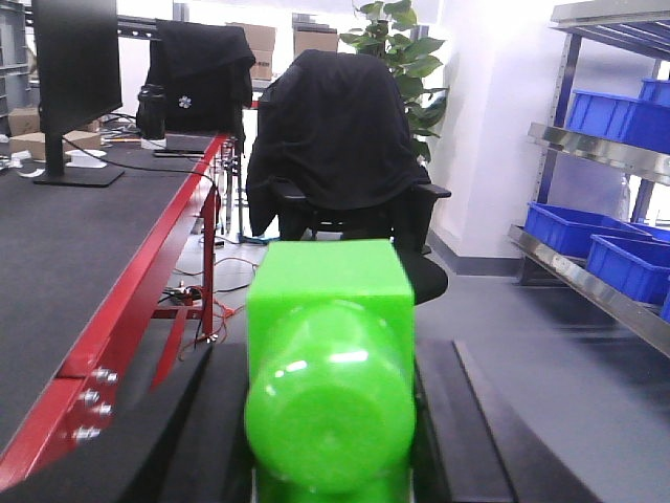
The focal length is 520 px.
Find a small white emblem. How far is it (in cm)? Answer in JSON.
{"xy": [184, 102], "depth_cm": 210.7}
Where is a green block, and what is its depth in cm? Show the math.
Pixel: (328, 288)
Opposite edges: (248, 370), (415, 370)
Size in pixels = 415 - 248 = 167 px
Actual size ~ 2.9 cm
Distance = focal length * actual size / size in pixels = 520 * 2.9 / 167 = 9.0 cm
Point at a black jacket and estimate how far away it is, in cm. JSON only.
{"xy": [204, 63], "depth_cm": 199.7}
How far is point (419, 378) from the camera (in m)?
0.093
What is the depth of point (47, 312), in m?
0.706
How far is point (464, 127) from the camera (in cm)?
276.3
